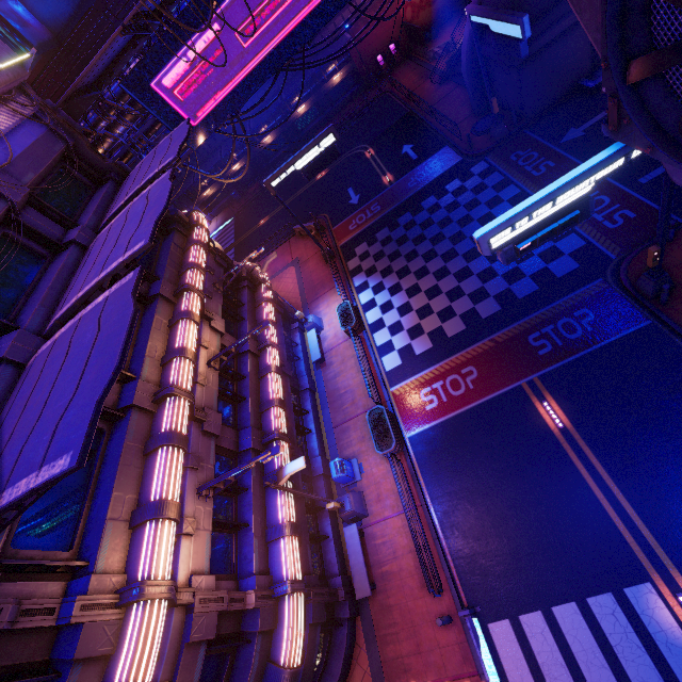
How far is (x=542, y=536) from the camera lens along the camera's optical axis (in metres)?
11.4

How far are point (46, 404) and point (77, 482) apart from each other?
13.4 feet

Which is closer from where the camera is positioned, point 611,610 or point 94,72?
point 611,610

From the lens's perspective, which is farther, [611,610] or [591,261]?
[591,261]

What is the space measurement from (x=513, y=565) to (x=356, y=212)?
80.0 feet

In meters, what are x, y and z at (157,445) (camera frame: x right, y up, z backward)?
(-4.93, -2.81, -9.14)

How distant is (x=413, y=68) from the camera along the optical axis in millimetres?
34094

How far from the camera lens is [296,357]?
21312 mm

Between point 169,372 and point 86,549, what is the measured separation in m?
4.99

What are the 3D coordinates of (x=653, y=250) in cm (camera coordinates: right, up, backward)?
(1040, 300, -1134)

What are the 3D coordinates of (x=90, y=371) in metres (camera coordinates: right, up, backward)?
(-3.89, -0.47, -5.28)

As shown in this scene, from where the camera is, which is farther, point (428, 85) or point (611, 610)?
point (428, 85)

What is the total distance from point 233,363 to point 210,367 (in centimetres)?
260

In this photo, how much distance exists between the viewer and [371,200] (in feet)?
88.8

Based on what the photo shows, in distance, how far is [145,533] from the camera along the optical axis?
7.83 metres

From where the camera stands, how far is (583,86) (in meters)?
20.0

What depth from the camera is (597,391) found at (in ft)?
41.2

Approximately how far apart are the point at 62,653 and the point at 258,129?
45.1 meters

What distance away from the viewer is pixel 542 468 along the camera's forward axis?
12344 millimetres

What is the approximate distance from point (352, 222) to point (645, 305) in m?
19.5

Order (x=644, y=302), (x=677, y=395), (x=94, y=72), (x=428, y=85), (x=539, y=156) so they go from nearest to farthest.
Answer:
(x=677, y=395), (x=644, y=302), (x=94, y=72), (x=539, y=156), (x=428, y=85)

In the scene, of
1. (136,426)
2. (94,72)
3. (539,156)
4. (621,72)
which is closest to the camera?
(621,72)

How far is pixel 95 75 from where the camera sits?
50.2 ft
